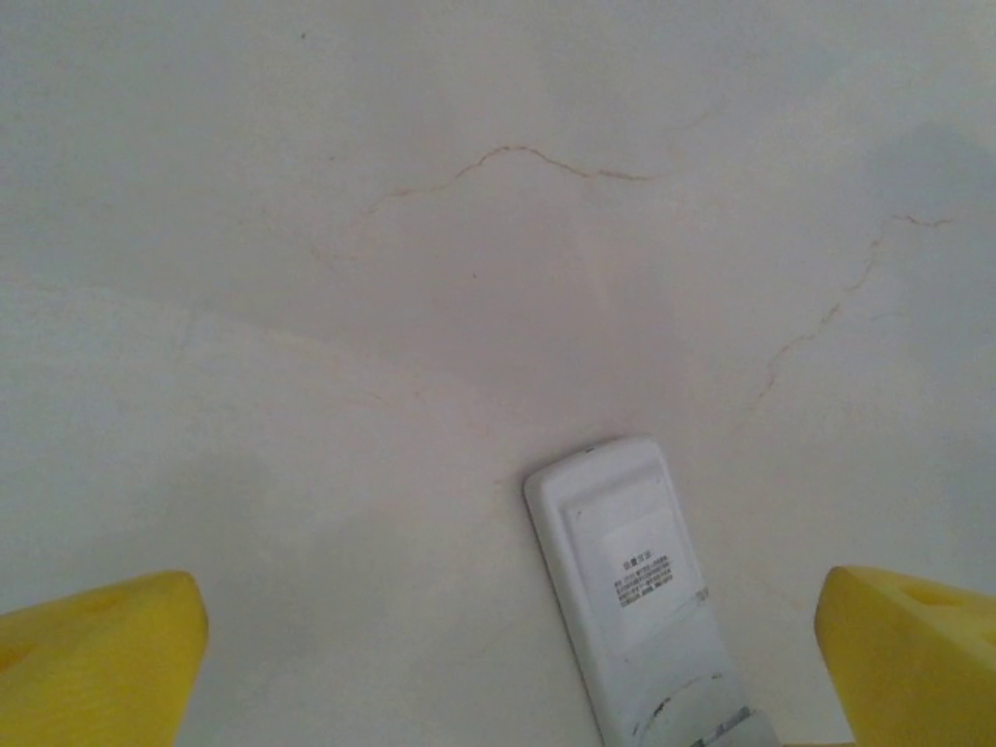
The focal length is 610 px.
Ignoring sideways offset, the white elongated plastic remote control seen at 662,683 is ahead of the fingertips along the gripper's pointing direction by 3 in.
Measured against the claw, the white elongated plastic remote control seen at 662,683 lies right.
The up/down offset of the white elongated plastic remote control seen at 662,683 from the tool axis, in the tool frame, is 5 in down.
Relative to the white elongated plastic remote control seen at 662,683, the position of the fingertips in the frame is higher.
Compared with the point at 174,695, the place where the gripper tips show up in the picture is higher.
